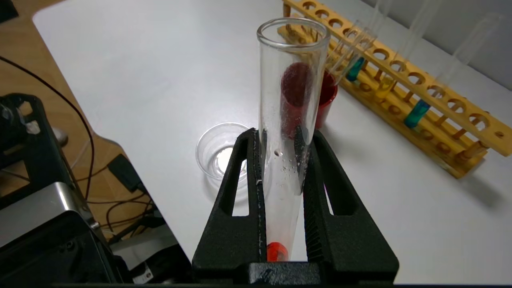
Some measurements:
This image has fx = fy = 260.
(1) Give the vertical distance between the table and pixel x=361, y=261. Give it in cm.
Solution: Its height is 24.0cm.
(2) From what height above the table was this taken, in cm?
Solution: The camera is at 35.0cm.
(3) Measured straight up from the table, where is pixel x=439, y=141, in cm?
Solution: Its height is 1.5cm.
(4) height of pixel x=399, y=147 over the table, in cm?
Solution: Its height is 0.0cm.
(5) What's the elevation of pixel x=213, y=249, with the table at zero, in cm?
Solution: Its height is 23.5cm.
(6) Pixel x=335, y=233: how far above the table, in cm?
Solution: Its height is 23.3cm.
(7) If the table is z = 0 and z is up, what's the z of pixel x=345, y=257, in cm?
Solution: Its height is 23.9cm.
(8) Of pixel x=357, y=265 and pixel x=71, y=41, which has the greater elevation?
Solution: Pixel x=357, y=265 is higher.
